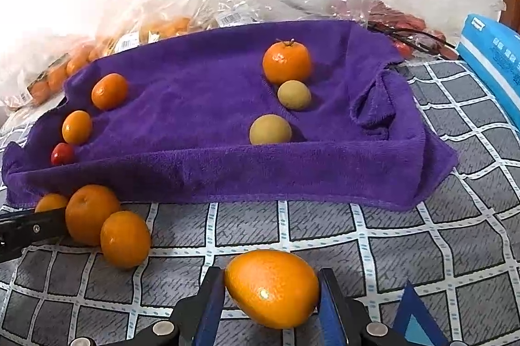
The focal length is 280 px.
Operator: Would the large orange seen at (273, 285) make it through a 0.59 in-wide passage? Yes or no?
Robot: no
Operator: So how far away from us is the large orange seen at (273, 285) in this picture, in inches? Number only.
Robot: 4.0
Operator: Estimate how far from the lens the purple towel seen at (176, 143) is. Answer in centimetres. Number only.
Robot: 20.7
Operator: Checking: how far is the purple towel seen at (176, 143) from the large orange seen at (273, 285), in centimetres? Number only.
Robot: 15.0
